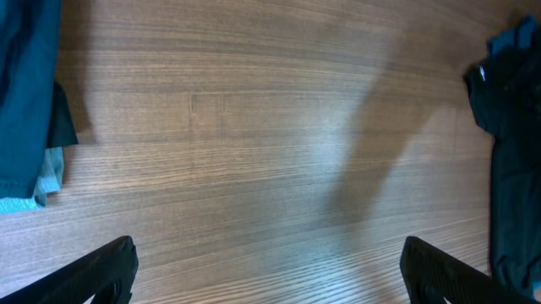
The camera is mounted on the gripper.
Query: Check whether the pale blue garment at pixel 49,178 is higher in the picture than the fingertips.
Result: Yes.
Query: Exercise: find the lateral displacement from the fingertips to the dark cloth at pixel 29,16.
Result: 17.8 cm to the left.
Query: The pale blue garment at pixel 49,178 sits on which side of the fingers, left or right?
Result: Left.
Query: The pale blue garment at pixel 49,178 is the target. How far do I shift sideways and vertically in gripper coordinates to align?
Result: 19.2 cm to the left and 5.2 cm down.
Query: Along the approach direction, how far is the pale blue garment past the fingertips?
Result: About 13.1 cm.
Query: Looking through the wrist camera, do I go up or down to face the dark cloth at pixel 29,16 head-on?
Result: Up.
